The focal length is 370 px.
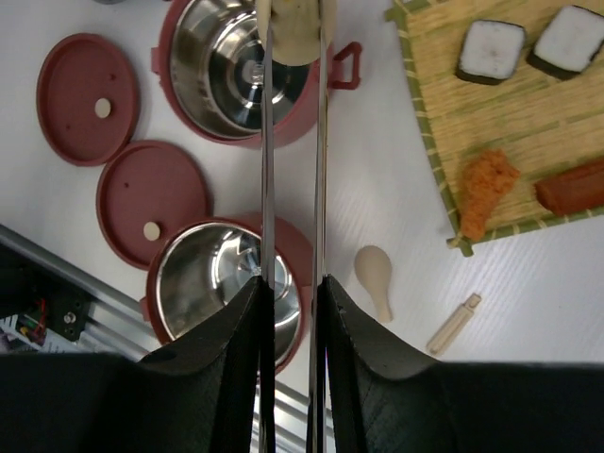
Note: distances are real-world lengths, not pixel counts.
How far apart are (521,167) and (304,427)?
0.338 m

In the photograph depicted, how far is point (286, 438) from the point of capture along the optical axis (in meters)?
0.413

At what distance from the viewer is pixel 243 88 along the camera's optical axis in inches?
14.12

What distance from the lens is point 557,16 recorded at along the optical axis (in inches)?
10.58

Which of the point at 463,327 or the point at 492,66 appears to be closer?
the point at 492,66

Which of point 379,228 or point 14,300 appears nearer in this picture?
point 379,228

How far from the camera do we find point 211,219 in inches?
11.72

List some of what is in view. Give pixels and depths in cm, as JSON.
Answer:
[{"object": "yellow mat", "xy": [444, 113], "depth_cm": 31.7}, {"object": "beige spoon", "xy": [375, 278], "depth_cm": 35.7}]

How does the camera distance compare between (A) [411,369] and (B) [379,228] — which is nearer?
(A) [411,369]

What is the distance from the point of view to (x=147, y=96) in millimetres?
402

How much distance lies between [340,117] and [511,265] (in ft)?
0.671

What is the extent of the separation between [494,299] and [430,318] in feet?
0.194

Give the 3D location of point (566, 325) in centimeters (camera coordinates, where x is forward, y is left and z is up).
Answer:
(31.9, -23.1, -8.3)

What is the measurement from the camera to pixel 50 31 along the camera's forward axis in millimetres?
427

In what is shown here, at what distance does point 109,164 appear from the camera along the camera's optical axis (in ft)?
1.368

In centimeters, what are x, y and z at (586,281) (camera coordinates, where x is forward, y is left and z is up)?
(31.0, -24.1, -4.4)

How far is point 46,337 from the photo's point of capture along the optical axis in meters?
0.490

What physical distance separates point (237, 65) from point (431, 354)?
1.101 ft
